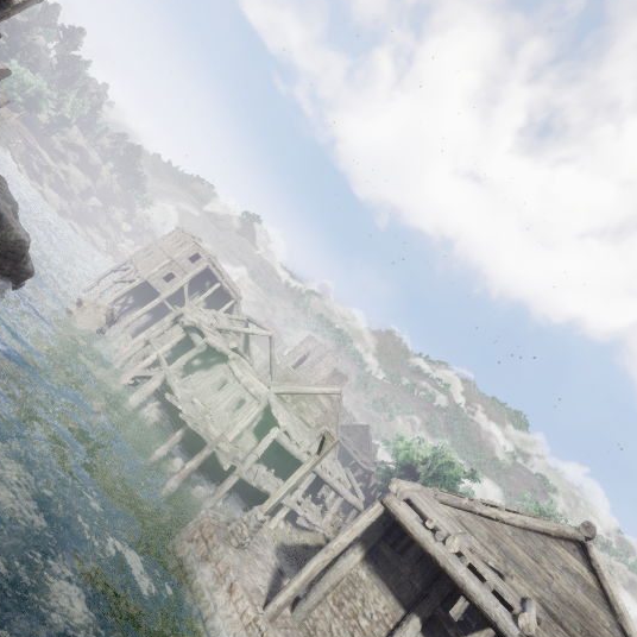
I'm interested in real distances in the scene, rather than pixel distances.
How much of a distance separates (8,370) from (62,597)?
8.70 metres

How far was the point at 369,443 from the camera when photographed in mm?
48130

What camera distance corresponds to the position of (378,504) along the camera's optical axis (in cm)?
1201

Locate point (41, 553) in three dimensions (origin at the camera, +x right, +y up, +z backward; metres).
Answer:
(-6.00, -5.09, -8.87)

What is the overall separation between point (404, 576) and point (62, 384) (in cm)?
1511

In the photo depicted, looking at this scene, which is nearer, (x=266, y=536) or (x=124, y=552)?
(x=124, y=552)

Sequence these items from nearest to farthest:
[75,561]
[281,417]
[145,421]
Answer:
[75,561]
[281,417]
[145,421]

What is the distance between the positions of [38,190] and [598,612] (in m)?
74.5

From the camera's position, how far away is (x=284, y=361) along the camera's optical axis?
44563mm

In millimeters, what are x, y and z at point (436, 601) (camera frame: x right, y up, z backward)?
(3641, -8617, -11636)

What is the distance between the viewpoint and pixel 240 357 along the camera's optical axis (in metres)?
24.3

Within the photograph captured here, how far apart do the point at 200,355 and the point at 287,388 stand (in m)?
7.19

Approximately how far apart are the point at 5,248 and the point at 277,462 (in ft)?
54.5

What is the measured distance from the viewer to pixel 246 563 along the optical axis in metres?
12.8

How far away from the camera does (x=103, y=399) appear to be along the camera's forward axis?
17564 millimetres

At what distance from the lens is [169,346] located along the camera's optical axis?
77.9 ft

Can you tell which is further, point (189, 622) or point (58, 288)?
point (58, 288)

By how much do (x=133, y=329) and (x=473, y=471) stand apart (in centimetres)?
3332

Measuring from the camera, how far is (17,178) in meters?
50.9

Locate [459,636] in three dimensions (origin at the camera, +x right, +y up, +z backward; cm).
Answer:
(415, -926, -1114)

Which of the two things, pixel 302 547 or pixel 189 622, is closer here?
pixel 189 622

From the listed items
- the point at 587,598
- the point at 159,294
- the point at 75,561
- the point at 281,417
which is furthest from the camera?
the point at 159,294

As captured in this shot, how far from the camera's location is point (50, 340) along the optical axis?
63.9ft
